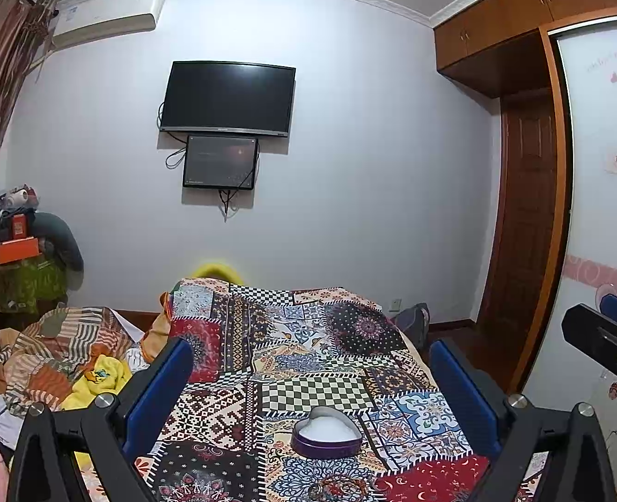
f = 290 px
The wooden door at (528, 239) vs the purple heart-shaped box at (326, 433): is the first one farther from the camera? Yes.
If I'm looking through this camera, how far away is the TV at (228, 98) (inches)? 53.4
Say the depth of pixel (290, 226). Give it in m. 1.654
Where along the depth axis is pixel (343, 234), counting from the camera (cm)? 174.3
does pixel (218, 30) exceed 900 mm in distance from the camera Yes.
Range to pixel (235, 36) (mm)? 1334
